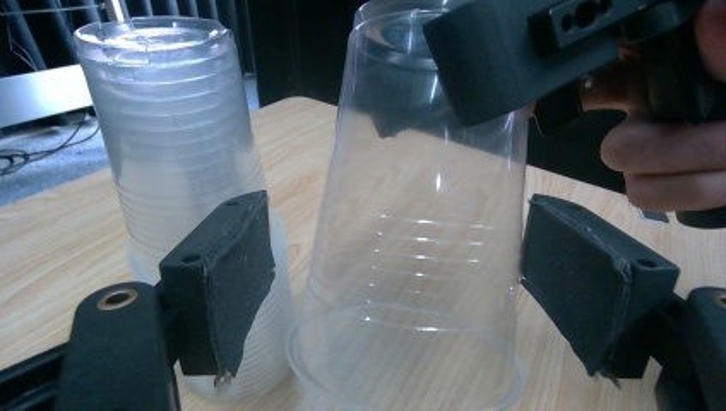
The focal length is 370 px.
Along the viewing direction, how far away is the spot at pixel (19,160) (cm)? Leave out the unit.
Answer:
151.6
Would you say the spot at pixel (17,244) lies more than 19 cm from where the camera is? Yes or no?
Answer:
yes
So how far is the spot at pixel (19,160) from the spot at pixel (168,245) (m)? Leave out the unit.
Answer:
1.921
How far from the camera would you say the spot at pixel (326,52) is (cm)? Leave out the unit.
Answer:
141.8
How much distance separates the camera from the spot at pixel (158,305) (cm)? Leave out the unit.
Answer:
6.3
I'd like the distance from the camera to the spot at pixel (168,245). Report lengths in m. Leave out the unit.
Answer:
0.146
